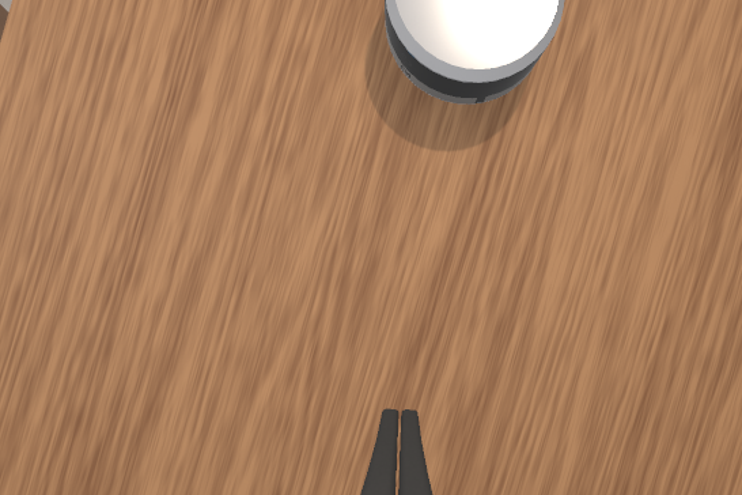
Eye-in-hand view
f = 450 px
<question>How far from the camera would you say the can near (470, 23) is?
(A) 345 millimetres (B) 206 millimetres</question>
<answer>B</answer>
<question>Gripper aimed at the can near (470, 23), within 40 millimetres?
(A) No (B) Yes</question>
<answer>A</answer>
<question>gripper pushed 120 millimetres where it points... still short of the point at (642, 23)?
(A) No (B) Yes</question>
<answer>B</answer>
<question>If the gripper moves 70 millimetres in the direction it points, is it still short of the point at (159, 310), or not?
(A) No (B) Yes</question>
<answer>B</answer>
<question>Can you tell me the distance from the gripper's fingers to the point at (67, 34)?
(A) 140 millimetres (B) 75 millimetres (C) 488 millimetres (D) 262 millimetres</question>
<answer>D</answer>
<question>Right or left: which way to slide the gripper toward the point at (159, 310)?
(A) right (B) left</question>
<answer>B</answer>
